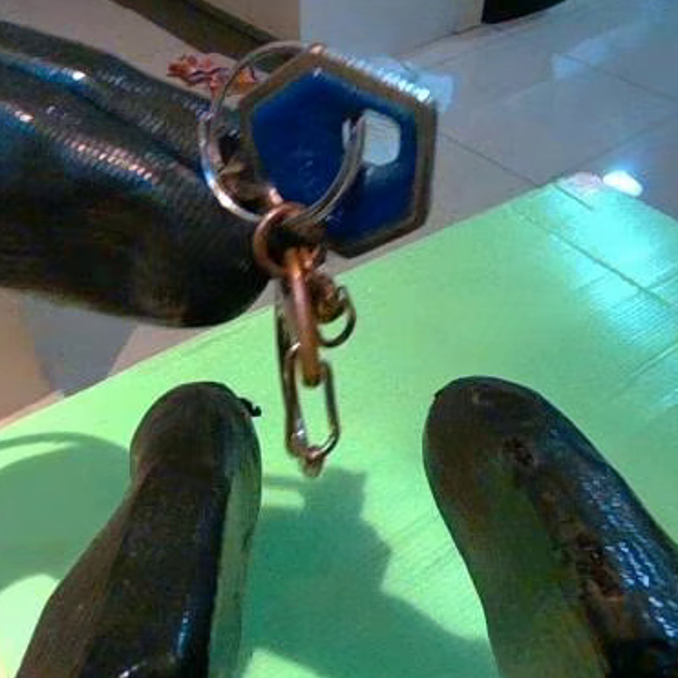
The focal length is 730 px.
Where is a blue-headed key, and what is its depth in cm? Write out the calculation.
Location: (300, 114)
Endpoints: (280, 69), (424, 217)
Span in pixels = √((424 − 280)² + (217 − 69)²) = 206 px
True span ≈ 2.3 cm
Distance from the camera = focal length × true span ÷ span in pixels = 730 × 2.3 ÷ 206 = 8.2 cm
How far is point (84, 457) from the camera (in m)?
0.335
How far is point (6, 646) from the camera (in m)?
0.274
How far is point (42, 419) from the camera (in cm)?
34.8
